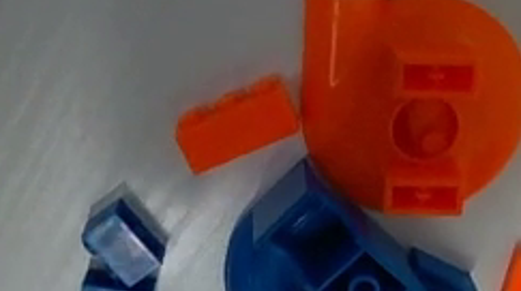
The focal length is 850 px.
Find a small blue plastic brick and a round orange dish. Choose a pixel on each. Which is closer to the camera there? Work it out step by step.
Small blue plastic brick: at (121, 240), depth ≈ 18.1 cm
Round orange dish: at (417, 80), depth ≈ 15.7 cm
Compare the depths: 15.7 < 18.1
Answer: round orange dish
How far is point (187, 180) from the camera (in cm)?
18.1
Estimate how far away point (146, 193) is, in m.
0.182
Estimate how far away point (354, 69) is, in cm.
16.4
